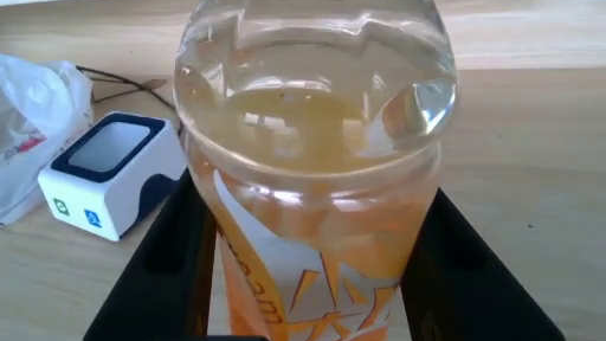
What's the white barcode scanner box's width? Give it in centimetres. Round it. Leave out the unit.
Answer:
14
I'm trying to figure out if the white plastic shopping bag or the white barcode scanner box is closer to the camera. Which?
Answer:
white barcode scanner box
